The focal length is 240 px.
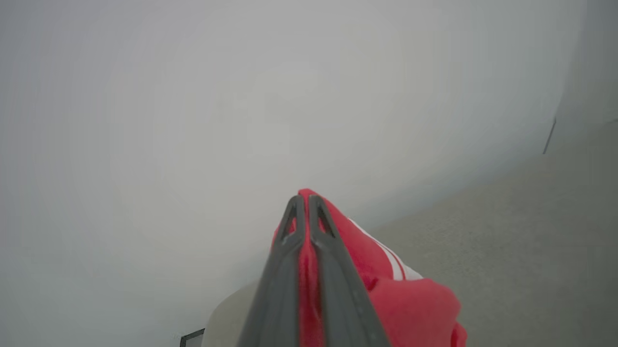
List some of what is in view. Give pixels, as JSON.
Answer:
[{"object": "garment", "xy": [410, 303]}]

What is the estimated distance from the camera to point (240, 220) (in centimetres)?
54.3

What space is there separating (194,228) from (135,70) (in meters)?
0.341

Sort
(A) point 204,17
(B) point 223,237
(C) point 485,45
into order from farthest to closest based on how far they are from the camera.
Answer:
(B) point 223,237
(C) point 485,45
(A) point 204,17

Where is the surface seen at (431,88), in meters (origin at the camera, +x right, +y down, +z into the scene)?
(0.232, -0.149, 0.444)

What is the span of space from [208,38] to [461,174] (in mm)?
619

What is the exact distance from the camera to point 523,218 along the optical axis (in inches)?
16.11

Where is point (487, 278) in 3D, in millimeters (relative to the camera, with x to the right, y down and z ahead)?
(276, 172, 354)

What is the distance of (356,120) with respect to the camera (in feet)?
1.487

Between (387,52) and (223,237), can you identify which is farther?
(223,237)

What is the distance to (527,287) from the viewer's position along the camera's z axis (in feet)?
1.069

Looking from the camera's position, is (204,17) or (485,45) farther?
(485,45)

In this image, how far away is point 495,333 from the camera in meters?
0.301

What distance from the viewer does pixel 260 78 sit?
381 mm

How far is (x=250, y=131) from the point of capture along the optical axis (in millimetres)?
428

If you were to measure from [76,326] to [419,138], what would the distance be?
0.870 meters

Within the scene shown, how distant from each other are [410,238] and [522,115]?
0.390 meters

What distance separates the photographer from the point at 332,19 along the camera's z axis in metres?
0.353
